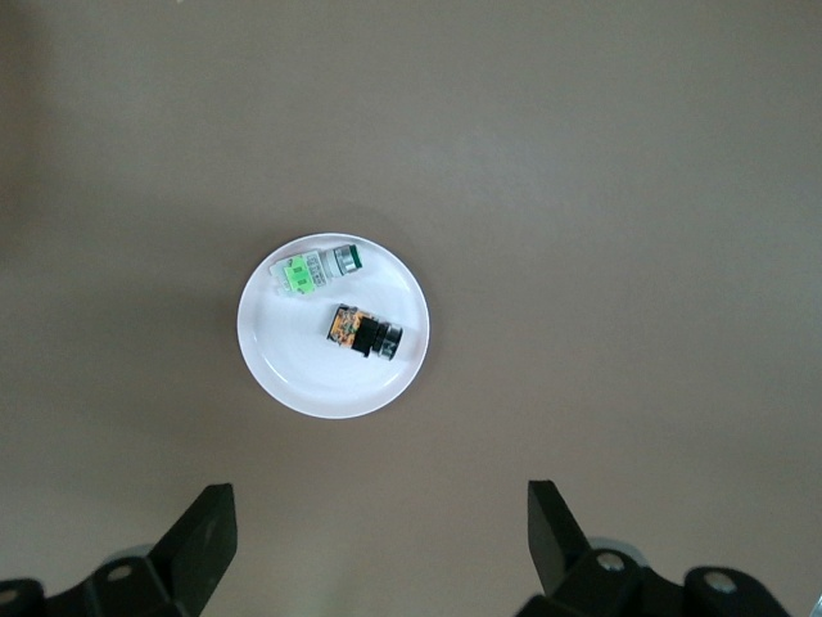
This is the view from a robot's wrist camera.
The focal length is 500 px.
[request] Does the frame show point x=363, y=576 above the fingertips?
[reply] No.
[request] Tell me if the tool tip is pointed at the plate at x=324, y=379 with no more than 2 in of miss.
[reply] No.
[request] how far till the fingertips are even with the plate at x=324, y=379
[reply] 34.0 cm.
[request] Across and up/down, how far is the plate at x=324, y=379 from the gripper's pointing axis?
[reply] Left 7.7 cm, down 5.0 cm.
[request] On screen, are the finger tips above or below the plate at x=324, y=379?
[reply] Below.
